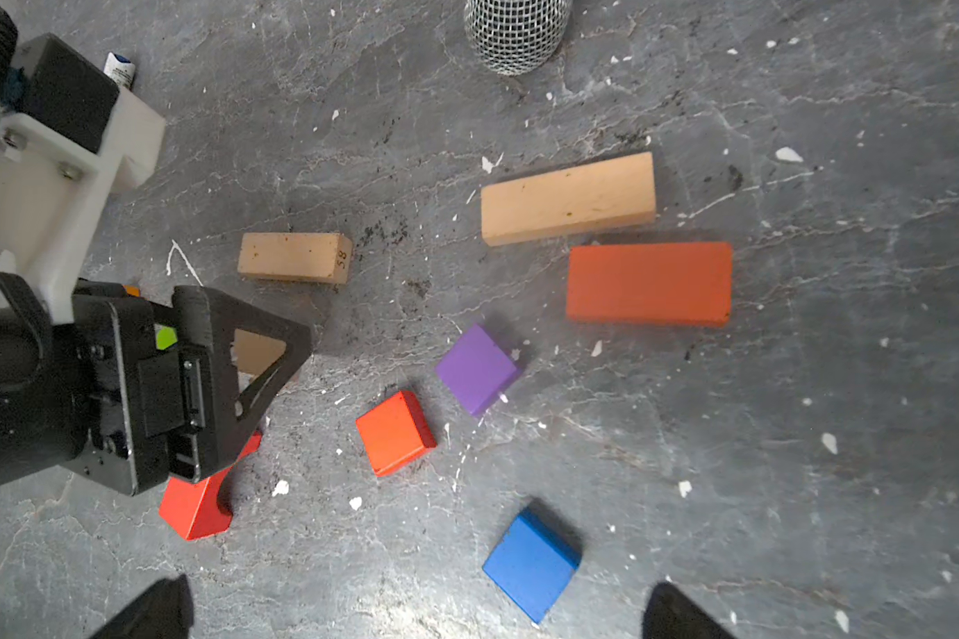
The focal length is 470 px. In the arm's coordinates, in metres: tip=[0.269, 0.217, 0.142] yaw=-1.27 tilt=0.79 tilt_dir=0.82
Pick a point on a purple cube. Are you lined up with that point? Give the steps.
Purple cube: at (474, 368)
Going straight down, the gripper lands at: (539, 511)
Error right in the picture ≈ -0.025 m
Error up in the picture ≈ 0.059 m
Picture right, in the arm's axes = (cos(yaw), sin(yaw)) = (cos(-1.27), sin(-1.27)) = (0.296, -0.955)
Picture up, in the arm's axes = (-sin(yaw), cos(yaw)) = (0.955, 0.296)
Move = error right * picture right + error up * picture up = -0.025 * (0.296, -0.955) + 0.059 * (0.955, 0.296) = (0.049, 0.041) m
Target = tip + move = (0.269, 0.217) + (0.049, 0.041) = (0.318, 0.258) m
Distance to move = sqrt(0.049^2 + 0.041^2) = 0.064 m
Lined up (within 0.02 m)? 0.064 >= 0.02, so no
